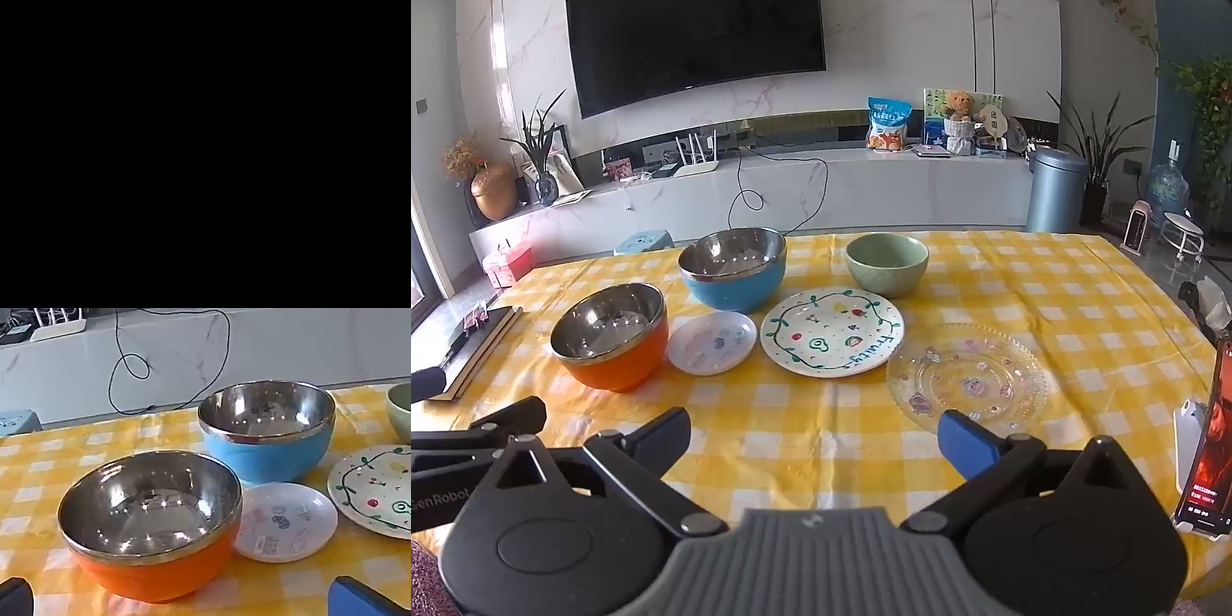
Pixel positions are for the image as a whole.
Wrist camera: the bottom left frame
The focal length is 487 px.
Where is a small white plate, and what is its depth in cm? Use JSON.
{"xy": [284, 523], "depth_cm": 38.6}
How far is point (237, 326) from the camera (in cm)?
152.3
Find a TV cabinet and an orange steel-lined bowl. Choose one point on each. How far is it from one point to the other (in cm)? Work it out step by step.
TV cabinet: at (178, 358), depth ≈ 156.7 cm
Orange steel-lined bowl: at (148, 524), depth ≈ 34.9 cm
Gap in the image plane ≈ 39.6 cm
Depth gap = 156.7 − 34.9 = 121.8 cm
Distance = √(gap in the image plane² + depth gap²) = √(39.6² + 121.8²) = 128.1 cm
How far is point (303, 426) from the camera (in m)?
0.45
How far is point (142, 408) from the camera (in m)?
1.64
